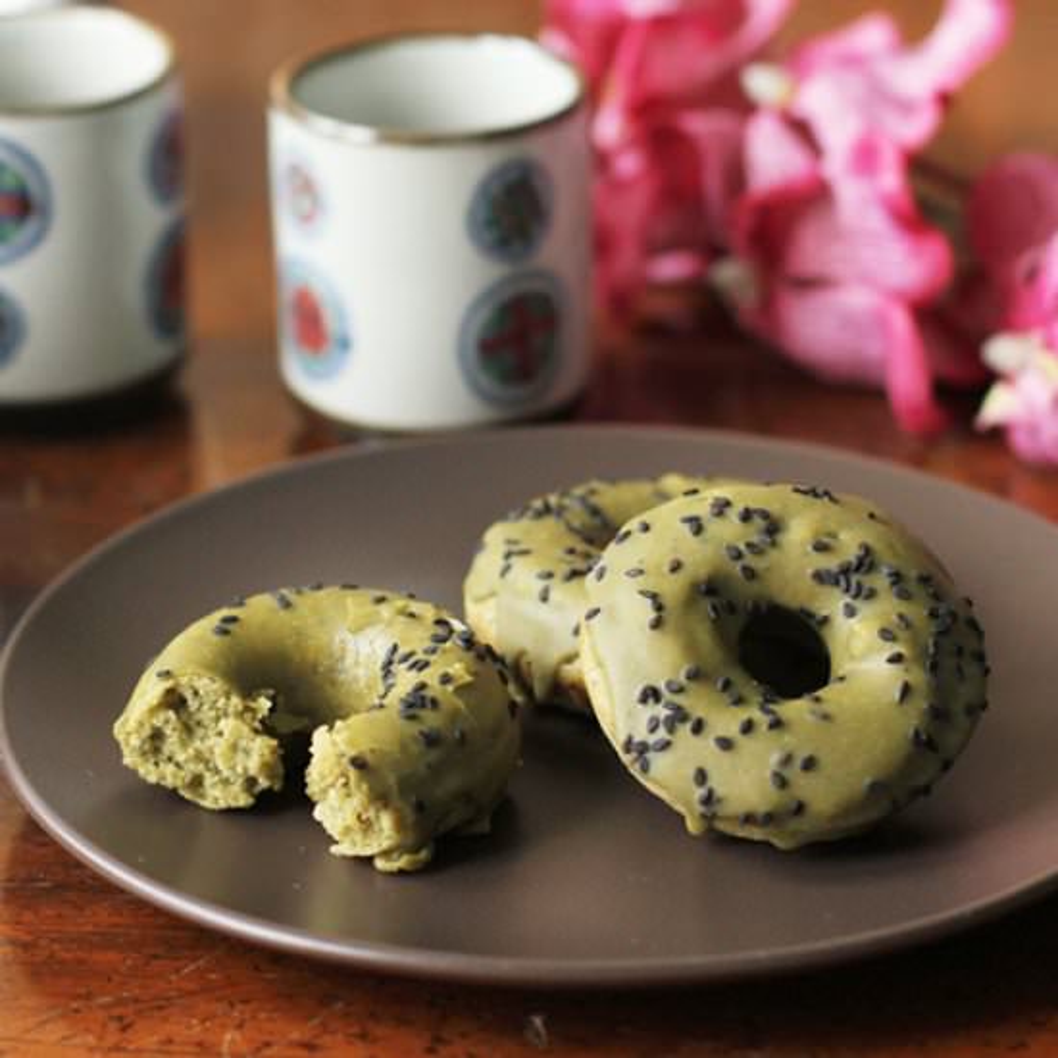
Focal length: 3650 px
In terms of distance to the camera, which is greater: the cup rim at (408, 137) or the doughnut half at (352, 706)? the cup rim
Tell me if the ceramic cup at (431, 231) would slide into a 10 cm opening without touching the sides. yep
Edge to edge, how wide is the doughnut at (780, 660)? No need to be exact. roughly 7 cm
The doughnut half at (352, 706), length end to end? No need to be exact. roughly 7 cm
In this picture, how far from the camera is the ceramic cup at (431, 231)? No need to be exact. roughly 81 cm
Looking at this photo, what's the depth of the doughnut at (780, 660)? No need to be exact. roughly 69 cm
